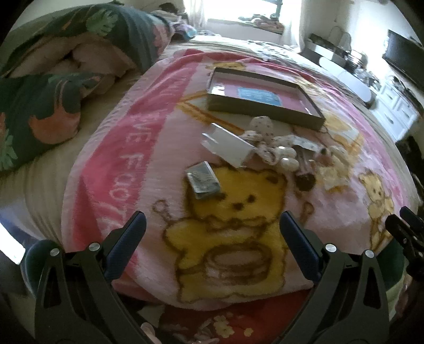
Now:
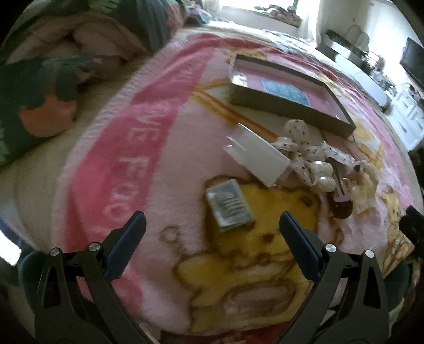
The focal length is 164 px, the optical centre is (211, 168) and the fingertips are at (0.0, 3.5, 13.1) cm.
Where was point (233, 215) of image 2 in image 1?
[206, 187]
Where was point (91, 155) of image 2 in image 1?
[96, 154]
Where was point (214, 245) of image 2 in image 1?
[193, 213]
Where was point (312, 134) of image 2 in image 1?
[279, 128]
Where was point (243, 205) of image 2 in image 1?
[212, 178]
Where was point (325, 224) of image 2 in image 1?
[292, 197]
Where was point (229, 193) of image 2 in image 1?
[202, 171]
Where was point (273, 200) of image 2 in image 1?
[241, 179]
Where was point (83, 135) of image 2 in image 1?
[88, 140]
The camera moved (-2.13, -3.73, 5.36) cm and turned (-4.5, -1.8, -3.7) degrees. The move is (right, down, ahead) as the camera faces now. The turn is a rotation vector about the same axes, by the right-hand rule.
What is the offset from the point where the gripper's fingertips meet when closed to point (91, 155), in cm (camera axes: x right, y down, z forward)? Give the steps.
Same point in image 1: (96, 154)
Lens distortion: too large to triangulate
Estimated depth ≈ 18.5 cm
Right of the camera ≈ -17.0 cm
Down from the camera ≈ -1.9 cm
Offset = (right, down, depth) - fingertips = (-17.0, -1.9, 18.5) - (0.0, 3.5, 13.1) = (-17.0, -5.4, 5.4) cm
Is that point where the fingertips would close? no
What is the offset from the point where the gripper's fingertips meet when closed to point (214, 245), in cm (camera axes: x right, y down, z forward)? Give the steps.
Same point in image 1: (193, 213)
Lens distortion: too large to triangulate
Estimated depth ≈ 14.7 cm
Right of the camera ≈ 0.2 cm
Down from the camera ≈ 7.5 cm
Offset = (right, down, depth) - fingertips = (0.2, 7.5, 14.7) - (0.0, 3.5, 13.1) = (0.2, 4.0, 1.6) cm
Is that point where the fingertips would close? no
